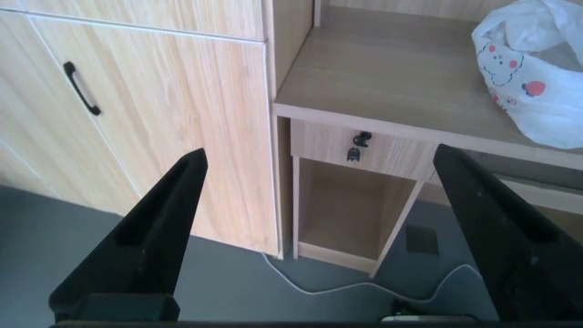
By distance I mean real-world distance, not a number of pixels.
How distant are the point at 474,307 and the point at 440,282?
4.65 inches

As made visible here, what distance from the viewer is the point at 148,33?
19.81 inches

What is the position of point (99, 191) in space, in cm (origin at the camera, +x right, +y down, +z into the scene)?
(-67.5, 7.5, 104.8)

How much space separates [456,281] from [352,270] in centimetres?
35.9

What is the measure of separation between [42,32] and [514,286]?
0.78 m

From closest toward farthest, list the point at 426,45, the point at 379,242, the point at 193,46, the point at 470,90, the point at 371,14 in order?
the point at 193,46 → the point at 470,90 → the point at 426,45 → the point at 371,14 → the point at 379,242

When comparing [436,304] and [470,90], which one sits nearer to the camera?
[470,90]

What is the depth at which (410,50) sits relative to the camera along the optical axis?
66.4 cm

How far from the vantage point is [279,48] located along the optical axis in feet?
1.68

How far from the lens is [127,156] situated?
0.81 meters

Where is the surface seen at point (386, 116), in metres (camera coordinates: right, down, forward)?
(0.170, -0.096, 0.521)

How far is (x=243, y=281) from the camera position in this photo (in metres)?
1.04

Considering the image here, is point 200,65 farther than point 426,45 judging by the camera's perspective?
No

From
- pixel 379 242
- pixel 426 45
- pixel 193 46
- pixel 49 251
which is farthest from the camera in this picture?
pixel 49 251

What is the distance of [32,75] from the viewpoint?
0.67 m

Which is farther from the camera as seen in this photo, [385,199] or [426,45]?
[385,199]

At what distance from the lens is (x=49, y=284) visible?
3.420ft

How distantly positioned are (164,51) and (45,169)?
84.8cm

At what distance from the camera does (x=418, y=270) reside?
41.15 inches

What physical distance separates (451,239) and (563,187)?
613mm

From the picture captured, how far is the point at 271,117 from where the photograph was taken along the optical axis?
1.880 feet

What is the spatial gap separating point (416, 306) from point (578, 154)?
0.70m

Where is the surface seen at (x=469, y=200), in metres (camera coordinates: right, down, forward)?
(0.064, 0.011, 0.106)
